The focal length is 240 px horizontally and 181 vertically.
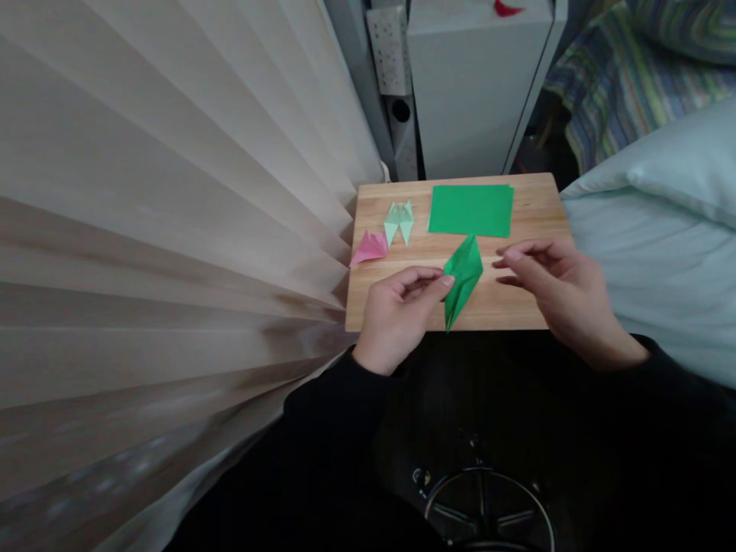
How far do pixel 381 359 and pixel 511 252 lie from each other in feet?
0.529

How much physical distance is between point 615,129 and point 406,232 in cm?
54.3

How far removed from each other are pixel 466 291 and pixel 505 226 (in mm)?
280

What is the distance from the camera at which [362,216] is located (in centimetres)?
50.9

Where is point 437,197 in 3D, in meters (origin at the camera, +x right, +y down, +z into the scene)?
(0.141, -0.213, 0.476)

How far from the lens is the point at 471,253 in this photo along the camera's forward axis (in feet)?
0.687

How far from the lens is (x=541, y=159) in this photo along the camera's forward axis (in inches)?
37.85

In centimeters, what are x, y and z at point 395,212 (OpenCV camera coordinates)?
(5.4, -16.3, 47.3)

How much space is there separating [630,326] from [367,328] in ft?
1.249

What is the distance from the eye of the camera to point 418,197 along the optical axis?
0.498 metres

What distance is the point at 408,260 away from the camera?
43.6 centimetres

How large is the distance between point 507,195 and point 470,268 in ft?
1.096

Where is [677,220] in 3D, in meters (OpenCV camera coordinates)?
(0.424, -0.104, 0.254)

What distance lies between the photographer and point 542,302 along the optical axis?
171 mm

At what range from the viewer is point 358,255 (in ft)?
1.506

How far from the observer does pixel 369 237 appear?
43.3 cm

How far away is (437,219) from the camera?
452 millimetres

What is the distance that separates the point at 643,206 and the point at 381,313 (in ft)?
1.480
